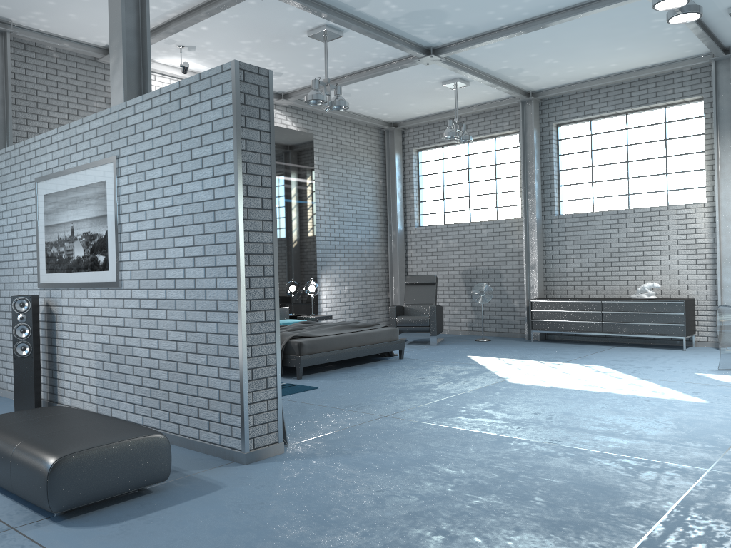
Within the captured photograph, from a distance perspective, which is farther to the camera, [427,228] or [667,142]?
[427,228]

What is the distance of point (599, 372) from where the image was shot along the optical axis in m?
6.98

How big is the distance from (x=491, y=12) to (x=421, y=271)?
18.8ft

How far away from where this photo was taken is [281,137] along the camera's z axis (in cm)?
1000

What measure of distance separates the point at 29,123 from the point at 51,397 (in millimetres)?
3401

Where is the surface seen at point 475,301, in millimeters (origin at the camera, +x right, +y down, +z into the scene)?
(1791, 446, 10281)

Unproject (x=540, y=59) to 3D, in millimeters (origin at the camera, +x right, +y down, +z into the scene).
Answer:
(2373, -2916, 8606)

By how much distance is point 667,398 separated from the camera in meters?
5.51

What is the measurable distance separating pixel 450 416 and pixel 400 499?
1877 millimetres

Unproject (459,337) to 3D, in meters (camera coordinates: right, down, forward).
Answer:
(1.62, 1.10, 10.90)

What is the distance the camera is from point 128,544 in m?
2.78

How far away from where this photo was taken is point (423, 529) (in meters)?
2.85

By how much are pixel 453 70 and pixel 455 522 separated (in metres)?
6.93

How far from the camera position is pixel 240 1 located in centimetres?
627

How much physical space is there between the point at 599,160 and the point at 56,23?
773cm

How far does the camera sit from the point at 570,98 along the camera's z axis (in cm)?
1002

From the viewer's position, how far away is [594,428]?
4555 mm

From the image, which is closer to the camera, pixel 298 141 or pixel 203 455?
pixel 203 455

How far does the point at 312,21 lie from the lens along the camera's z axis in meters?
7.11

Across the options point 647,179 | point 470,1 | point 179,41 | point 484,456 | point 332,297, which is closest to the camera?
point 484,456

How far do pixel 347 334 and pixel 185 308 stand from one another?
11.8ft

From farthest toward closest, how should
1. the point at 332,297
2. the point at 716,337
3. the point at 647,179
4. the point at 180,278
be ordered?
1. the point at 332,297
2. the point at 647,179
3. the point at 716,337
4. the point at 180,278

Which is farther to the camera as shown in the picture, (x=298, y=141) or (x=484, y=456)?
(x=298, y=141)
